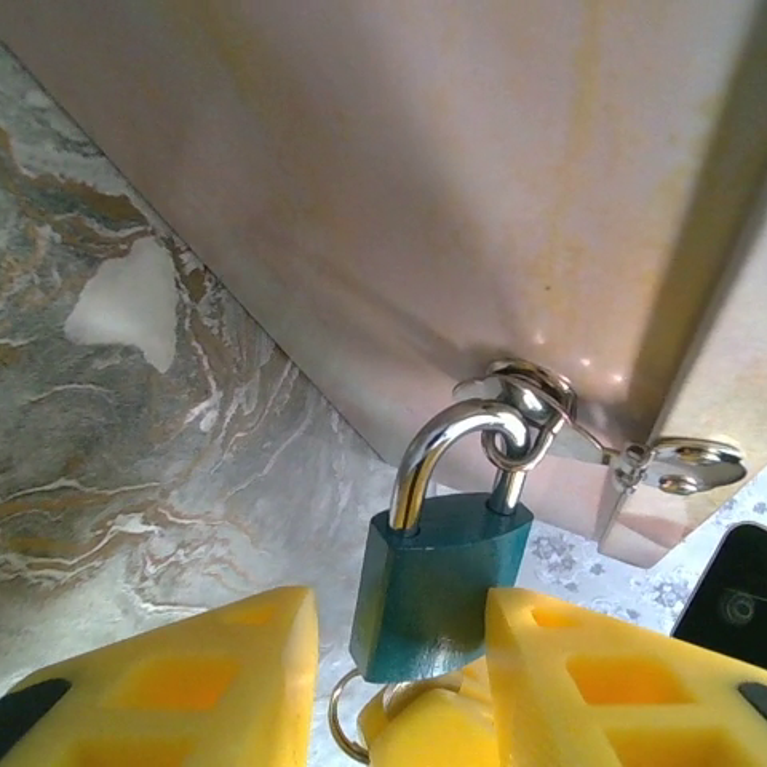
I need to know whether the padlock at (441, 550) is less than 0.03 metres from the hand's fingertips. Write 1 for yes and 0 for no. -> 1
